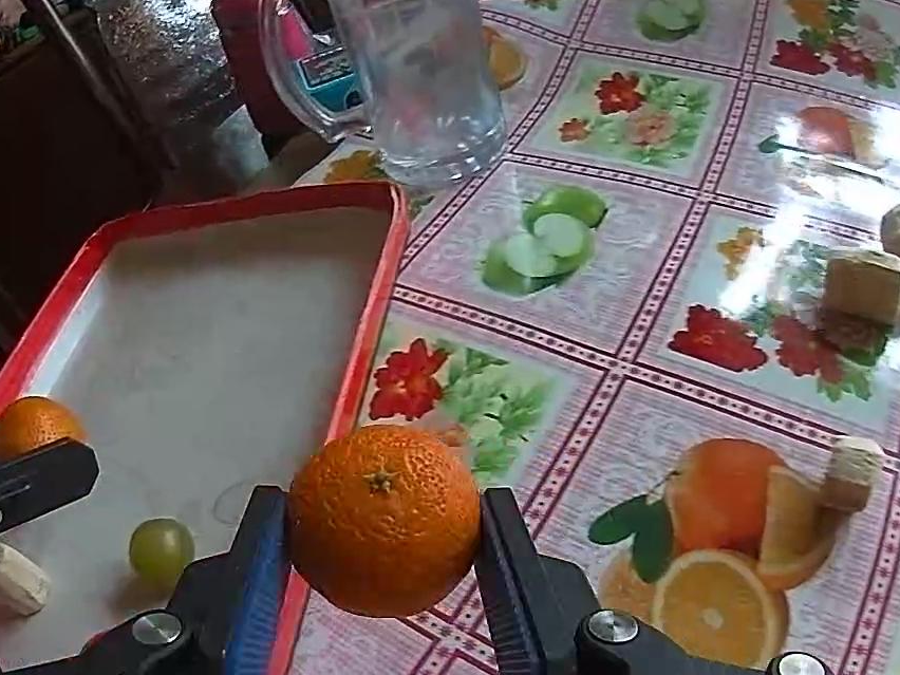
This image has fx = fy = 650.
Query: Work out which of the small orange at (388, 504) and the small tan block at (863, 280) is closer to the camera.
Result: small orange
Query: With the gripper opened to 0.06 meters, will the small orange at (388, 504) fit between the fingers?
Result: Yes.
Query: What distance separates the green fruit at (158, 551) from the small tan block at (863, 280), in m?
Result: 0.293
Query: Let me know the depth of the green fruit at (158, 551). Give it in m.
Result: 0.216
